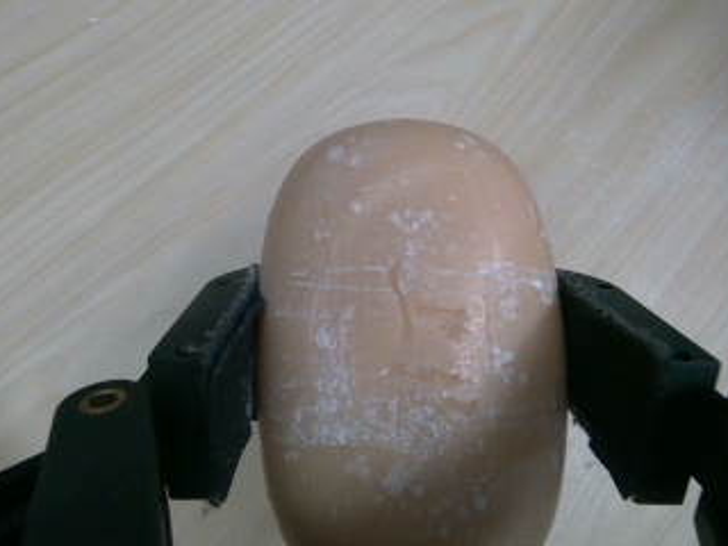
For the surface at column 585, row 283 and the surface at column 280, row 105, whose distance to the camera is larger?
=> the surface at column 280, row 105
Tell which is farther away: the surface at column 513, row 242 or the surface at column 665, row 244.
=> Probably the surface at column 665, row 244.
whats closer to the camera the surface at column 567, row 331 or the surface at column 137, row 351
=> Closer: the surface at column 567, row 331
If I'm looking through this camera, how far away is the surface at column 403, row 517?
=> Estimated at 7.0 cm.
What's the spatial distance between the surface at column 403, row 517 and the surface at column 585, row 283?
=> Looks like 5.1 cm.
